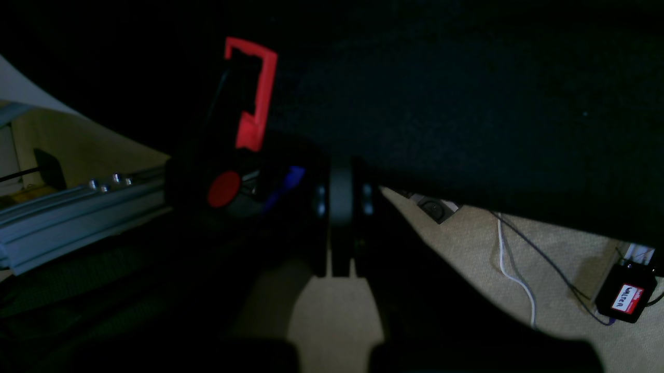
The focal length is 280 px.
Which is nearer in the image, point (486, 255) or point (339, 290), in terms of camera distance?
point (486, 255)

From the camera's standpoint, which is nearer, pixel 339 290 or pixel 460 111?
pixel 460 111

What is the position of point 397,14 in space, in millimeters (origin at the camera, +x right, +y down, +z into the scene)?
(24, -68, 108)

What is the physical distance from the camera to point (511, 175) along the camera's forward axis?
0.106m

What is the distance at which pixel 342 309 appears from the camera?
121.3 cm

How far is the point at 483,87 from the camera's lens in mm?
102

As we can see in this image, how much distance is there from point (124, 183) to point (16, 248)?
0.420 feet

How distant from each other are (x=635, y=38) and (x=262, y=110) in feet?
0.471

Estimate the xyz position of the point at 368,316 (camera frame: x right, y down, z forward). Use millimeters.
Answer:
(134, 518, 1151)

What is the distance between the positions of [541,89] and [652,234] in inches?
2.34

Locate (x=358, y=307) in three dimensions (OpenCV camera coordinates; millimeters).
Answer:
(94, 487, 1163)

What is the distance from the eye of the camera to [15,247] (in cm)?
30.5

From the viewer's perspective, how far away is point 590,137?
0.298ft

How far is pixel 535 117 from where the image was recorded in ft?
0.317

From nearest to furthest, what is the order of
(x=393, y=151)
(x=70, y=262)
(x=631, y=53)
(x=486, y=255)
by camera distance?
(x=631, y=53) < (x=393, y=151) < (x=70, y=262) < (x=486, y=255)

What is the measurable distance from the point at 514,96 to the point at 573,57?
1.8cm

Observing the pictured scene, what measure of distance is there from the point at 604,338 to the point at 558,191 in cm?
98.7

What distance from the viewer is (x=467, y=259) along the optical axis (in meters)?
0.870

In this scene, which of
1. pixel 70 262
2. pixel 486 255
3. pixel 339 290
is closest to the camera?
pixel 70 262

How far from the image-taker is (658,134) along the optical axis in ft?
0.271

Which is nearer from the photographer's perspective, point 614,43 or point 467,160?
point 614,43

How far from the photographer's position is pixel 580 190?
9.6 cm

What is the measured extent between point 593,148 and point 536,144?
1.6cm
